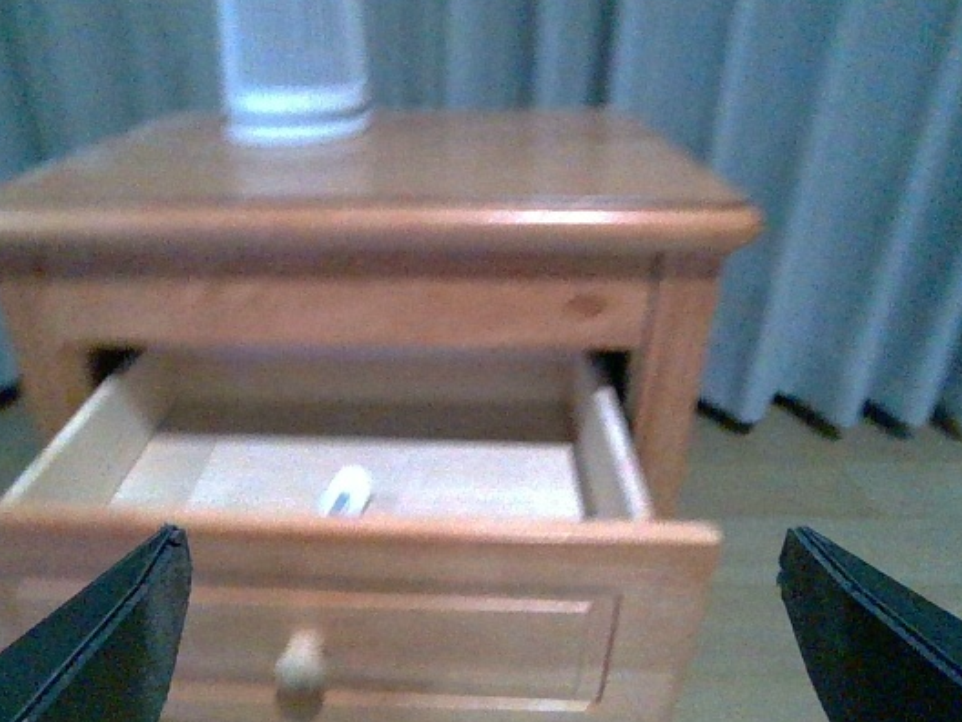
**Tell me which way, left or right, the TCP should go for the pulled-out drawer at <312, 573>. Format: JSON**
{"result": "left"}

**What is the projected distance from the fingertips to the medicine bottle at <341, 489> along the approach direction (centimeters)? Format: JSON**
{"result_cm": 30.9}

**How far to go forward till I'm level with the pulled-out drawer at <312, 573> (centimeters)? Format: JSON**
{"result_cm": 15.6}

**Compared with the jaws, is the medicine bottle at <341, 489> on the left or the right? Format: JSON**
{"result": "left"}

